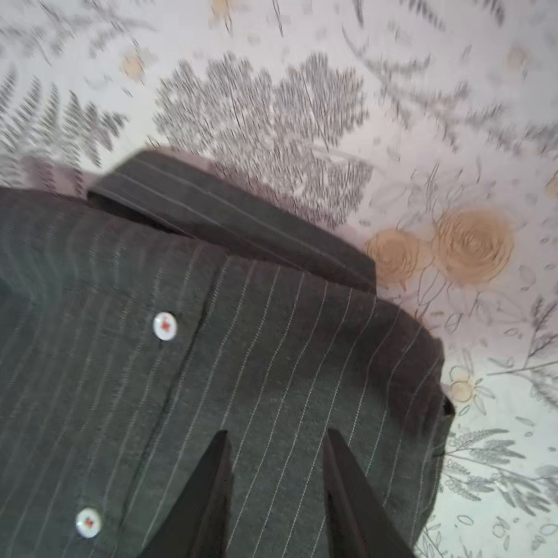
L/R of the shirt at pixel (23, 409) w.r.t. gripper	left
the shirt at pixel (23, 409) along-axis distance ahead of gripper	1.9 inches
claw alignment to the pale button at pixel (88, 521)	3.2 inches to the left and 2.6 inches down
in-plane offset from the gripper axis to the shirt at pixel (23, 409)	4.8 inches to the left and 1.5 inches down
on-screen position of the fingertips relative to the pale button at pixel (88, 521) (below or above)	above
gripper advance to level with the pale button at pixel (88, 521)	0.6 inches
